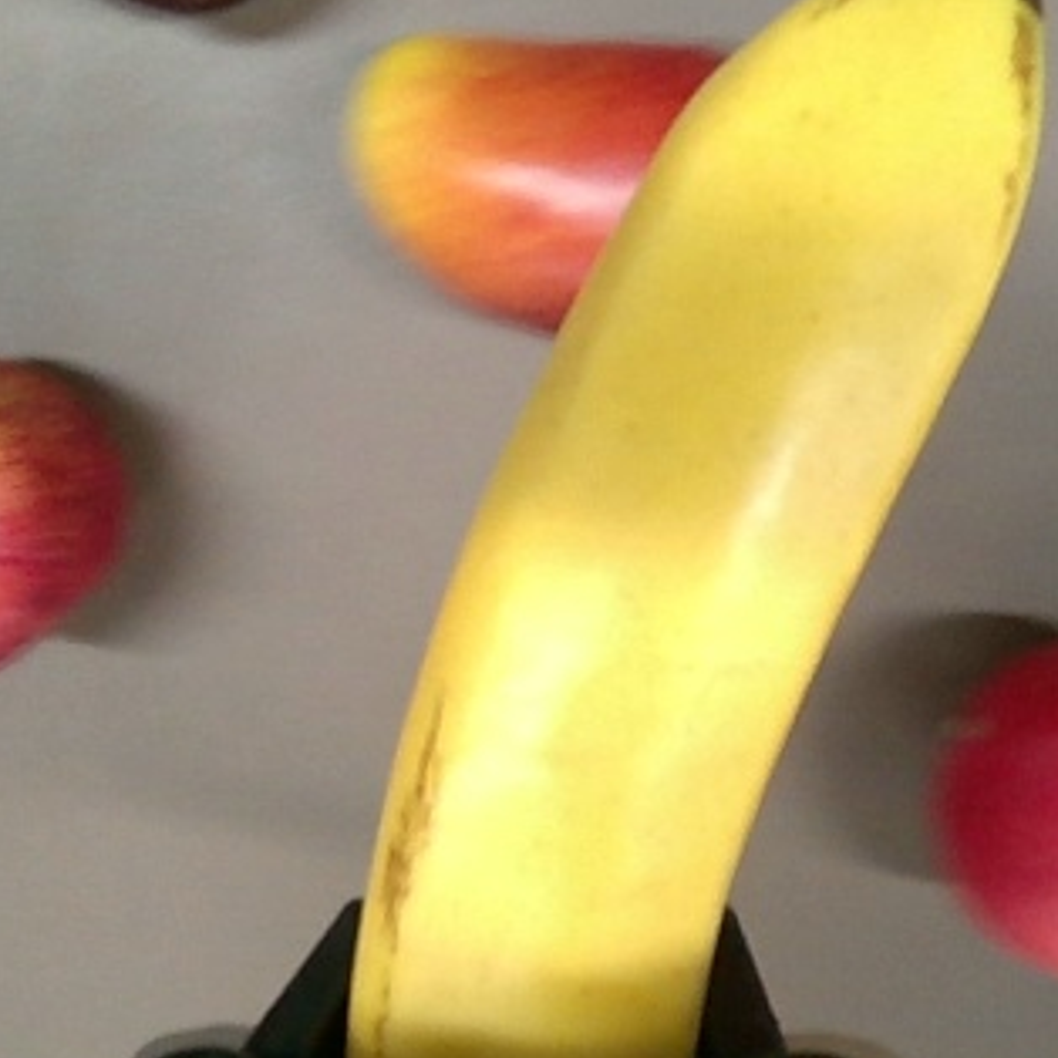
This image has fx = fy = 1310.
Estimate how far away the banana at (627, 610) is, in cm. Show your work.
Actual size ≈ 3.4 cm
Edges: (461, 556), (813, 672)
Apparent size = √((813 − 461)² + (672 − 556)²) = 371 px
Depth = focal length × actual size ÷ apparent size = 1310 × 3.4 ÷ 371 = 12.0 cm
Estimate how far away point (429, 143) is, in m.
0.269
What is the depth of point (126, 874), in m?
0.366
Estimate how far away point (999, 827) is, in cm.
28.9
